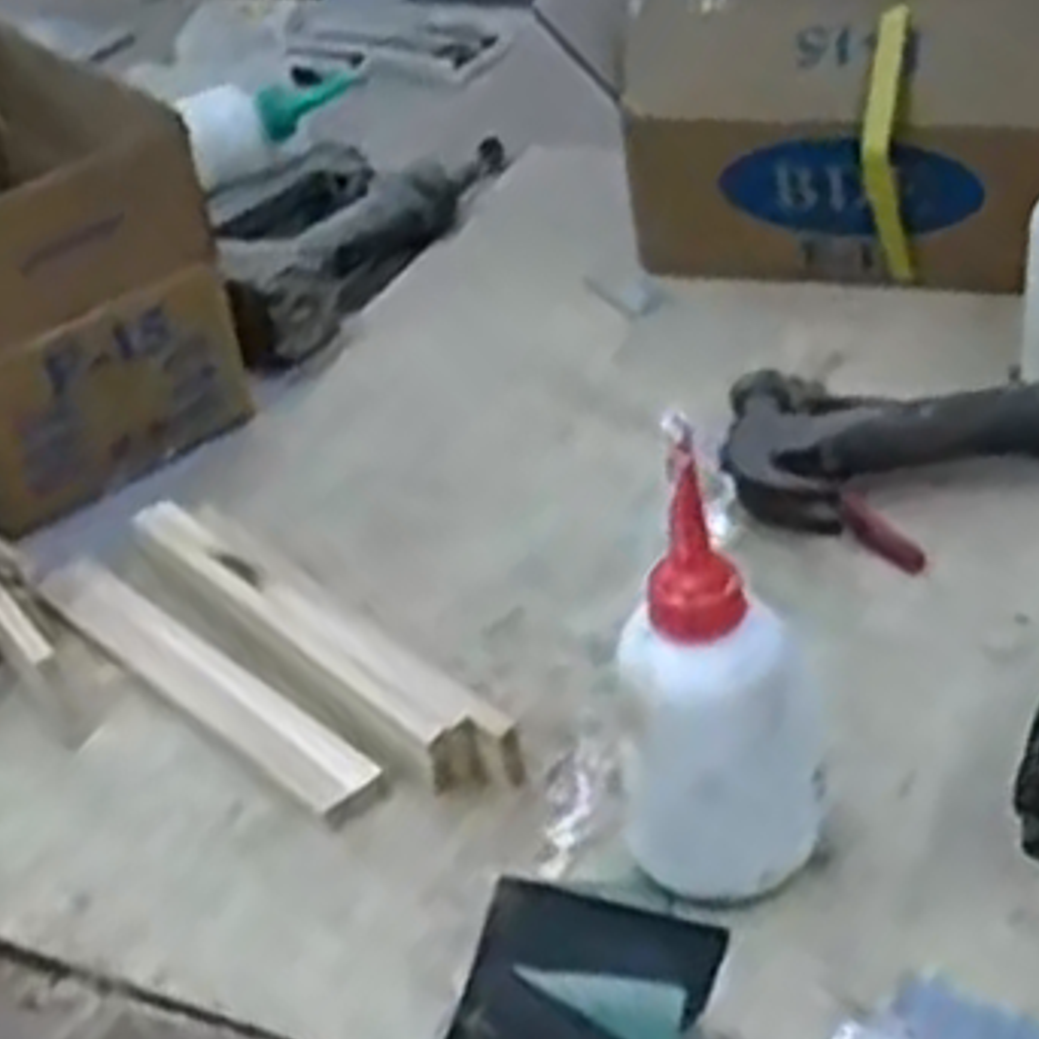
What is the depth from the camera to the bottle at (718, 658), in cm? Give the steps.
Opposite edges: (678, 415), (706, 901)
Actual span parallel to the image plane ≈ 15.1 cm
Span in pixels = √((706 − 678)² + (901 − 415)²) = 487 px
Focal length ≈ 1860 px
Depth = focal length × actual span / span in pixels = 1860 × 15.1 / 487 = 57.7 cm
